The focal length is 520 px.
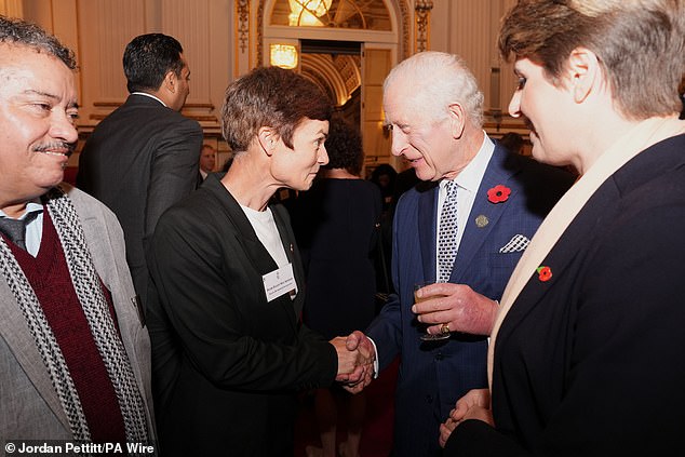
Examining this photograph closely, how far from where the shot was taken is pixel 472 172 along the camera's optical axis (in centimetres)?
191

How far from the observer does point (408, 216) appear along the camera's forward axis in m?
2.06

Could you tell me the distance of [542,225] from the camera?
1.13 meters

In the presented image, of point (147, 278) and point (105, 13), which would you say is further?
point (105, 13)

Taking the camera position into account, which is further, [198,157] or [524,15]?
[198,157]

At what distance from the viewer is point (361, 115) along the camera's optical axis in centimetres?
920

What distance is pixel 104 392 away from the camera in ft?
4.94

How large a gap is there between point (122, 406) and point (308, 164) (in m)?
1.03

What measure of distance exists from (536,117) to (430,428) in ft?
3.82

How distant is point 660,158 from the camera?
87 centimetres

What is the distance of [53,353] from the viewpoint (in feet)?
4.47

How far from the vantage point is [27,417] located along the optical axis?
1272mm

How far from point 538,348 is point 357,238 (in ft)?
8.25

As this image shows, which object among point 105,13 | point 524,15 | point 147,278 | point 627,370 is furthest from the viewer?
point 105,13

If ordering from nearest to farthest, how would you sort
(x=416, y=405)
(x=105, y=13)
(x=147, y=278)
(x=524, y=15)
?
(x=524, y=15)
(x=416, y=405)
(x=147, y=278)
(x=105, y=13)

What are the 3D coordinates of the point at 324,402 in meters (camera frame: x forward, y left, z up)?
(3.35, 0.12, -1.13)

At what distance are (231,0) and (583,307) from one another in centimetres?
857

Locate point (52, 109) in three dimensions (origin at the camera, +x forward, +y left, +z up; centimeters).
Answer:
(143, 80, 33)

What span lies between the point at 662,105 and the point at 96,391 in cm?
156

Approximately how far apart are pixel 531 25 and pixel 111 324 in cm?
140

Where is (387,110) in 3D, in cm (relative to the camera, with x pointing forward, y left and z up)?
(199, -17, 46)

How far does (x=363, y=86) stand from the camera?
903 cm

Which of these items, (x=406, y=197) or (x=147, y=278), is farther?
(x=147, y=278)
